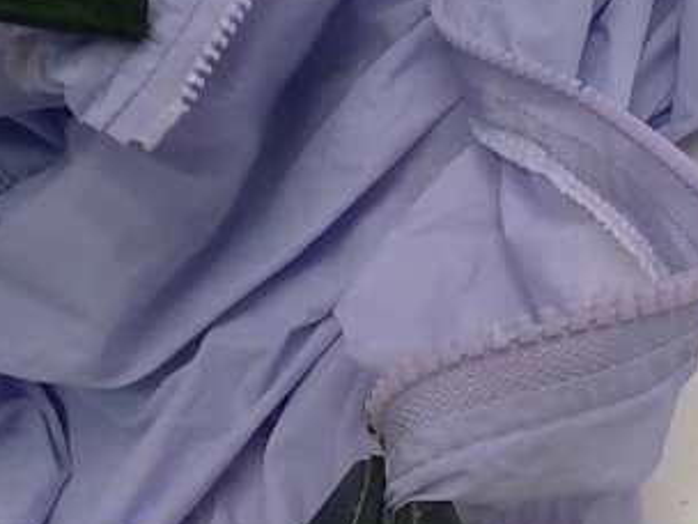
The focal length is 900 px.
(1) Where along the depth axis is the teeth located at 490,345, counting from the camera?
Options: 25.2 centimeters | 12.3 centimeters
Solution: 12.3 centimeters
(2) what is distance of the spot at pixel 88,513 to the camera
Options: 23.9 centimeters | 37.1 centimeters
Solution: 23.9 centimeters
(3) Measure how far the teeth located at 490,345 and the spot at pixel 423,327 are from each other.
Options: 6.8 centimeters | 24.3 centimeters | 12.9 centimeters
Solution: 6.8 centimeters
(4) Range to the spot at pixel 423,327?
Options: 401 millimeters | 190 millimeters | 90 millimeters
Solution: 190 millimeters
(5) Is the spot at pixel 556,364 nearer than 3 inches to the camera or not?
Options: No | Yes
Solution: No
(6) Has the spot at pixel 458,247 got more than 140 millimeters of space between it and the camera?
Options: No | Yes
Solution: Yes
